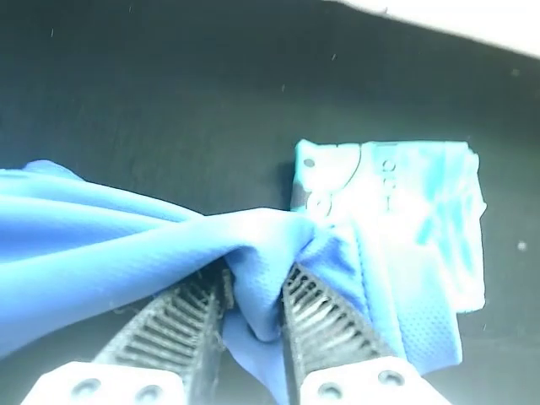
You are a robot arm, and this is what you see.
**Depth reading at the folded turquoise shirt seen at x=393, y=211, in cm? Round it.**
32 cm

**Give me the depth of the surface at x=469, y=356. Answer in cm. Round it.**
33 cm

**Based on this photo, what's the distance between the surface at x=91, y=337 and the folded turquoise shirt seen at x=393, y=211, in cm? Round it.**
25 cm

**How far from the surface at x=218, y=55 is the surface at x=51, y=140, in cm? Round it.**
16 cm

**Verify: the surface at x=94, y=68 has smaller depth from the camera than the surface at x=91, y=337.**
no

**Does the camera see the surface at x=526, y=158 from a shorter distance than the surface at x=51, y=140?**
no

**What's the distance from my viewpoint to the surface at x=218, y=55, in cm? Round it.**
35 cm

